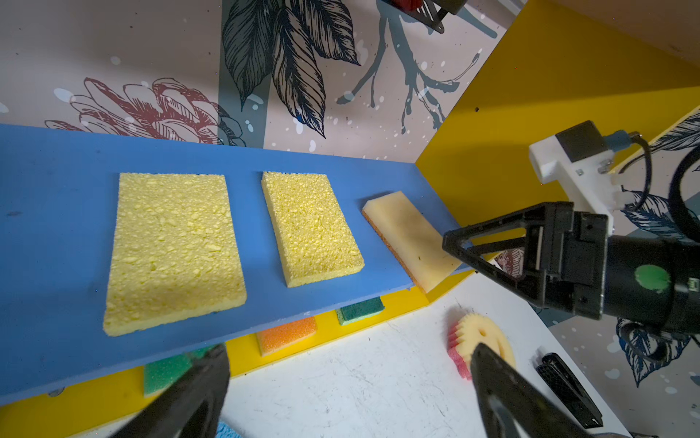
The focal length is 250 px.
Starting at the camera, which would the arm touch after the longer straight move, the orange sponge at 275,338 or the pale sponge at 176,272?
the orange sponge
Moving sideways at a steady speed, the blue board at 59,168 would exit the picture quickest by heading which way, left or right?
left
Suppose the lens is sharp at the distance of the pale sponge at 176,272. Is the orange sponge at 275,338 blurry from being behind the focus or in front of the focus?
behind the focus
